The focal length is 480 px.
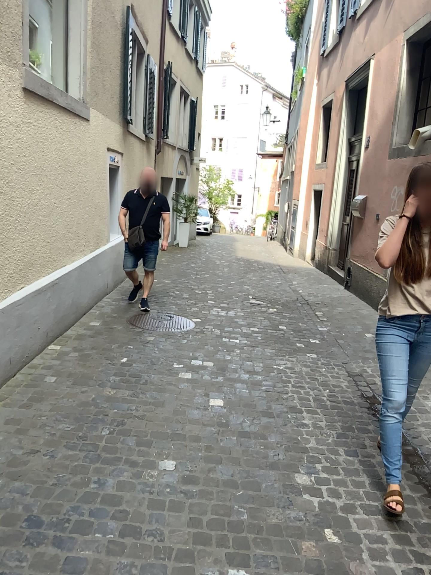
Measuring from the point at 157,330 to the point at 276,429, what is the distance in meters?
2.05

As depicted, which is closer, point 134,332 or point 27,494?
point 27,494

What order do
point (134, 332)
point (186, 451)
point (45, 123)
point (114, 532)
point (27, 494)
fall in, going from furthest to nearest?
1. point (134, 332)
2. point (45, 123)
3. point (186, 451)
4. point (27, 494)
5. point (114, 532)

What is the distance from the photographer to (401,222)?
2322 millimetres

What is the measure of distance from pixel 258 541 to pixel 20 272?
7.74 ft

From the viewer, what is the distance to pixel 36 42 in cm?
378

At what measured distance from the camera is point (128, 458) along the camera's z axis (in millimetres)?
2469

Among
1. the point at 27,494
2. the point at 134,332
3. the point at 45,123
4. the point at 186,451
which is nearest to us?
the point at 27,494

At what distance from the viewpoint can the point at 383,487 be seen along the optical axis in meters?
2.44

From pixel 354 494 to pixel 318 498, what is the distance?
8.0 inches

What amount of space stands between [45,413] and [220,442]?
41.3 inches

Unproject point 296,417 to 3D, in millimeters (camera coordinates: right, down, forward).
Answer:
(535, 893, 3131)

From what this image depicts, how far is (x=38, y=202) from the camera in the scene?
11.9ft

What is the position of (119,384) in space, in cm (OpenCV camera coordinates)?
(-67, 72, 337)

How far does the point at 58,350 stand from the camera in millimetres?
3844

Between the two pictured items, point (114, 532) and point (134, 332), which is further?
point (134, 332)

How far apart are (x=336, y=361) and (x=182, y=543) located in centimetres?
270

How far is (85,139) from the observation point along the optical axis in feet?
16.2

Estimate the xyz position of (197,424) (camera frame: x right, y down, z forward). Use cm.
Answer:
(-10, 87, 291)

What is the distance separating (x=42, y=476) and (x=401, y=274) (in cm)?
198

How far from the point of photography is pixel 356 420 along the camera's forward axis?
317 centimetres

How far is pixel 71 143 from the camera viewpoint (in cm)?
445
